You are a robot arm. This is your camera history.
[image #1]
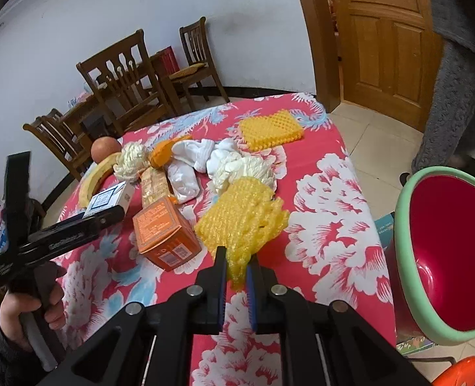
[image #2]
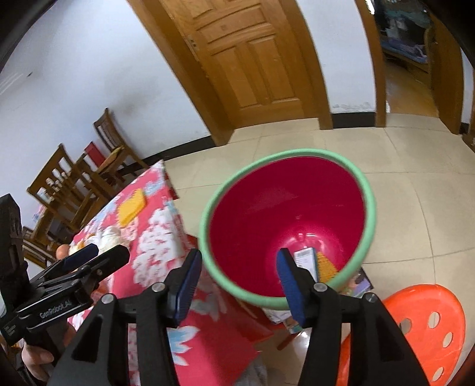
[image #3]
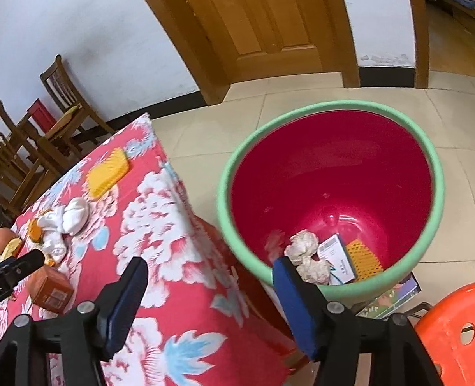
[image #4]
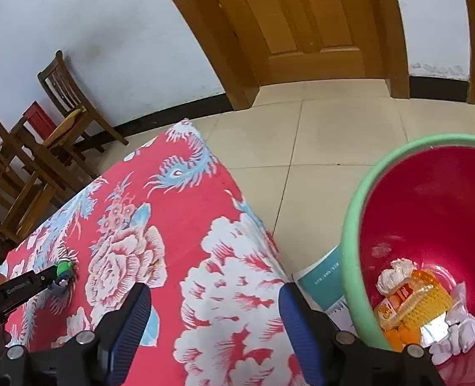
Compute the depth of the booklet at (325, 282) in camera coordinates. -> 40.9 cm.
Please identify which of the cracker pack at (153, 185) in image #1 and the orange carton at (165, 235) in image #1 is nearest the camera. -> The orange carton.
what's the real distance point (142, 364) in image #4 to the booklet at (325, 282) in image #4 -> 34.1 cm.
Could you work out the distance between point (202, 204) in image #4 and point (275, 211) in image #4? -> 68.7 cm.
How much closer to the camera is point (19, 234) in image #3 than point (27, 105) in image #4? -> 138.1 cm.
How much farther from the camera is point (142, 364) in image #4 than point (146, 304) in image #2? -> 9.4 cm.
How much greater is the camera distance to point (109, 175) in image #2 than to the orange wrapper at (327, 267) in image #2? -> 107.4 cm.
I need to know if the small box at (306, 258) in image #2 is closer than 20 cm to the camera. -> No.
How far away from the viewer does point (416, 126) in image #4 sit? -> 88.8 cm.
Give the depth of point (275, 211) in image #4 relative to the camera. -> 90.7 cm.
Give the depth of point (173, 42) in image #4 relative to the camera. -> 118.8 cm.
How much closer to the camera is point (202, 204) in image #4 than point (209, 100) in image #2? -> 104.0 cm.
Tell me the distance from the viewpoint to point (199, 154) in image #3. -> 124.3 cm.
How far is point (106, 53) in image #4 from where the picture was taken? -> 128.9 cm.
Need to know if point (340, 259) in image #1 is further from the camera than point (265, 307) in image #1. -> Yes.
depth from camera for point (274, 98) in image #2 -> 126.2 cm.
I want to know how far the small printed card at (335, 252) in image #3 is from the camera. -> 38.2 cm.
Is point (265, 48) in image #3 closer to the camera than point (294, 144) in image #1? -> No.
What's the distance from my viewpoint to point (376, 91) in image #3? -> 104.8 cm.
